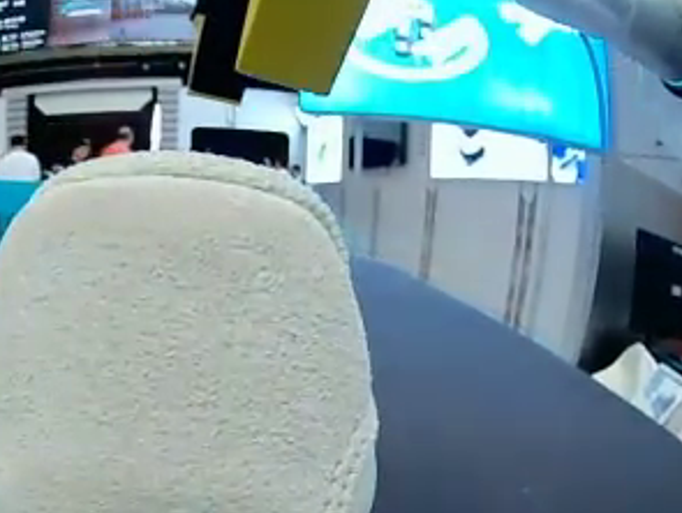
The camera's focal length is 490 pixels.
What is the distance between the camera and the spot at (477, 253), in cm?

around 432 centimeters

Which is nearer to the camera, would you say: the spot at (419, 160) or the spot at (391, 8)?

the spot at (391, 8)

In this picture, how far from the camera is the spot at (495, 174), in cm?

around 415 centimeters

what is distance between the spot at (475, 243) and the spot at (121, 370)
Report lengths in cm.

around 448 centimeters

